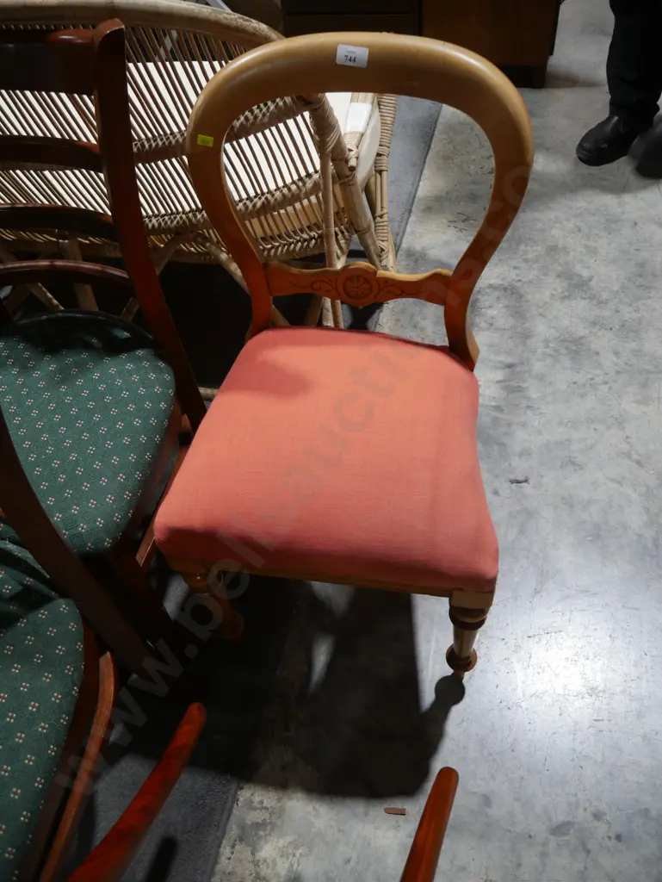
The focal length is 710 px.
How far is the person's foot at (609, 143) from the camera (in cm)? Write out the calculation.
Edges: (592, 167), (653, 118)
Real size across the view ~ 26.2 cm
Apparent size = sqrt((653 - 592)**2 + (167 - 118)**2) = 78 px
Distance from the camera = focal length * real size / apparent size = 710 * 26.2 / 78 = 238.5 cm
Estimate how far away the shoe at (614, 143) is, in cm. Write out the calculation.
Edges: (577, 159), (652, 118)
Real size across the view ~ 28.5 cm
Apparent size = sqrt((652 - 577)**2 + (159 - 118)**2) = 85 px
Distance from the camera = focal length * real size / apparent size = 710 * 28.5 / 85 = 238.1 cm
